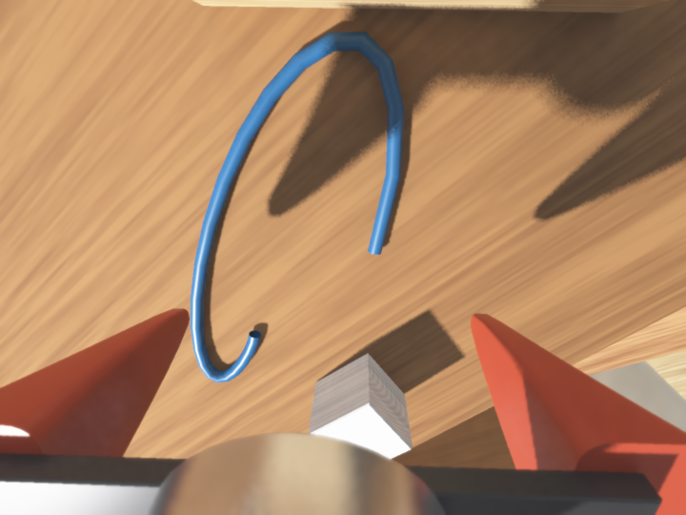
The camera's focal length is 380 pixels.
Pixel column 664, row 310 sits 17.6 centimeters from the camera.
The z-distance from the camera to the block at column 362, row 408 is 16.3 centimeters.
Seen from the camera, pixel column 677, row 253 lies at a depth of 16.4 centimeters.
The camera's distance to pixel column 265, row 221 comes out to 16.5 centimeters.
The block at column 362, row 408 and pixel column 393, row 343 are 3.8 centimeters apart.
